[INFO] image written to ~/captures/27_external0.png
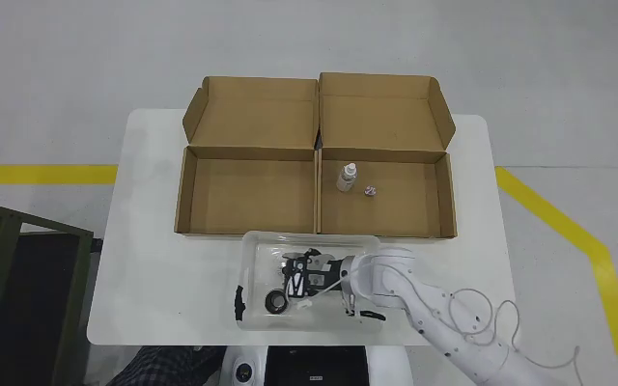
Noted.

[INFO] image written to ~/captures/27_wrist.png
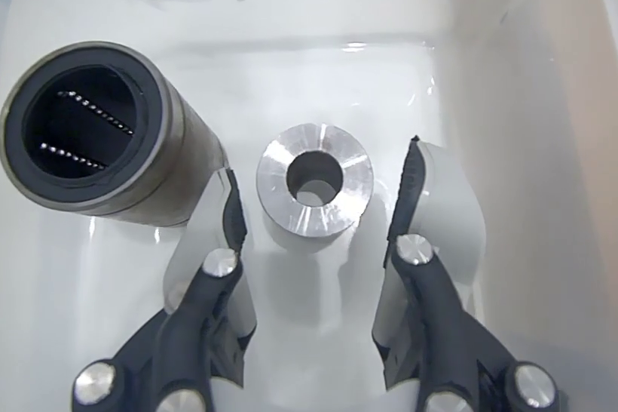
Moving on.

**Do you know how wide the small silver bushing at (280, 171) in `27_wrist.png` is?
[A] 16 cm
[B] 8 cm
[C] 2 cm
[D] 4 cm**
[D] 4 cm

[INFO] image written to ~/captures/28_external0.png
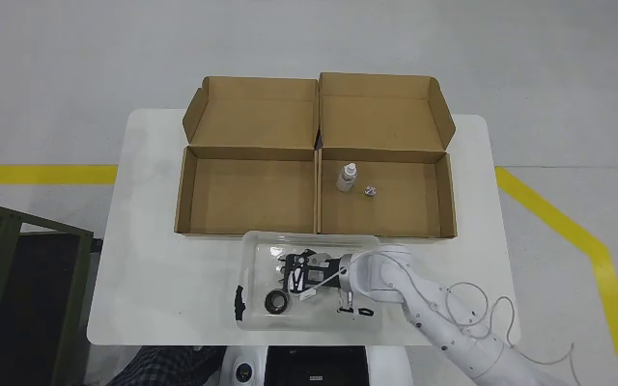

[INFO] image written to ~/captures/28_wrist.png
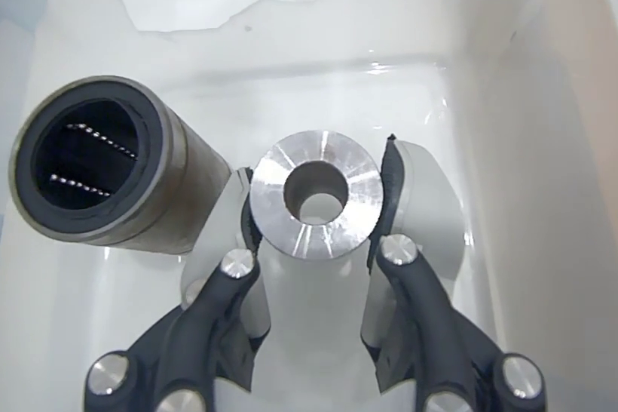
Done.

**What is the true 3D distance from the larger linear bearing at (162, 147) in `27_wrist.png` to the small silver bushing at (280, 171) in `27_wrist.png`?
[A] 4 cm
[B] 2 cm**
[A] 4 cm

